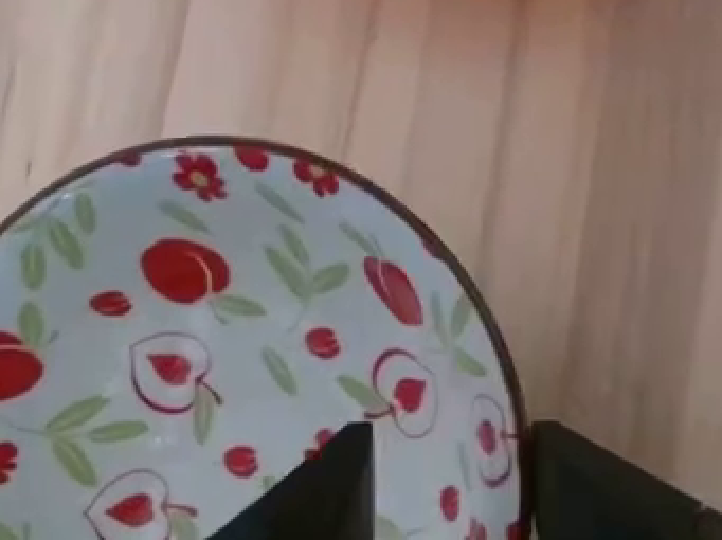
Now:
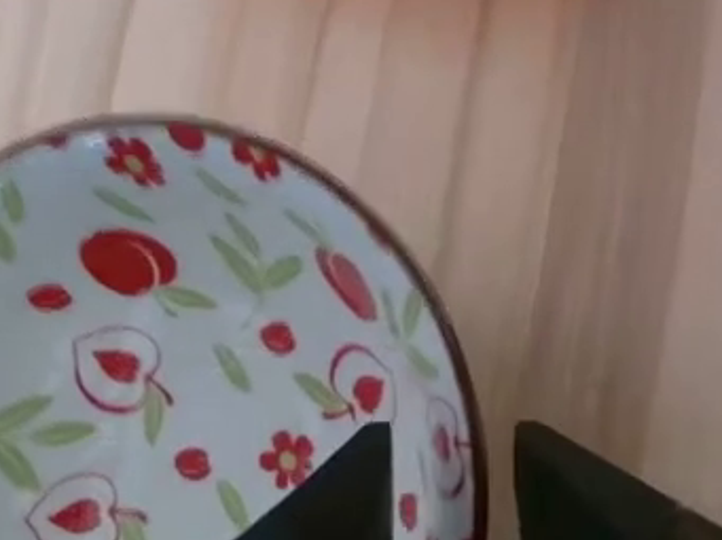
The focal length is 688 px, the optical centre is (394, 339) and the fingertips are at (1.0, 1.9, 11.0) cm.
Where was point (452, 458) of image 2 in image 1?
[497, 450]
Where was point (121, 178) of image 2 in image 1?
[186, 193]
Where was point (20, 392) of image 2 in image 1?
[82, 393]
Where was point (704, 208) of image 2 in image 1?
out of view
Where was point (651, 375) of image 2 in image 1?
[683, 378]
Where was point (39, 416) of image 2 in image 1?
[98, 415]
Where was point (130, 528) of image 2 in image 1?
[180, 521]
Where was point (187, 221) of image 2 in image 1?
[243, 232]
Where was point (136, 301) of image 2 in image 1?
[190, 308]
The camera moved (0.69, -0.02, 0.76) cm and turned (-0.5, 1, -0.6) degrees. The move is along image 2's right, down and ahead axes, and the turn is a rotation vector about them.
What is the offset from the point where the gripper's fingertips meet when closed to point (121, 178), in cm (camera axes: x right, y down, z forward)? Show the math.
Match in image 1: (186, 193)
Lens distortion: small
Without the rotation = (186, 193) rotated by (0.5, -1, 0.6) degrees = (174, 184)
Parallax in x = 174 - 121 = 53 px
Pixels from centre = 174 - 394 = -220 px
Depth = (focal length * move right - pixels from centre * move ahead) / parallax = (688 * 0.69 - (-220) * 0.76) / 53 = (474.72 - (-167.2)) / 53 = 641.92 / 53 = 12.1 cm
Right of the camera = (x - centre x) * depth / focal length = (121 - 394) * 12.1 / 688 = -4.8 cm
Down from the camera = (y - centre y) * depth / focal length = (178 - 339) * 12.1 / 688 = -2.8 cm
From the fingertips = (right, down, depth) - fingertips = (-4.8, -2.8, 12.1) - (1.0, 1.9, 11.0) = (-5.8, -4.7, 1.1) cm
Between the fingers? no
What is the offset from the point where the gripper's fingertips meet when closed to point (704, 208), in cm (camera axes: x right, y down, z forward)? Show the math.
Match in image 1: out of view, so can't triangulate
Estimated depth ~ 14.2 cm
Right of the camera = (x - centre x) * depth / focal length = (704 - 394) * 14.2 / 688 = 6.4 cm
Down from the camera = (y - centre y) * depth / focal length = (208 - 339) * 14.2 / 688 = -2.7 cm
From the fingertips = (right, down, depth) - fingertips = (6.4, -2.7, 14.2) - (1.0, 1.9, 11.0) = (5.4, -4.6, 3.2) cm
Between the fingers? no
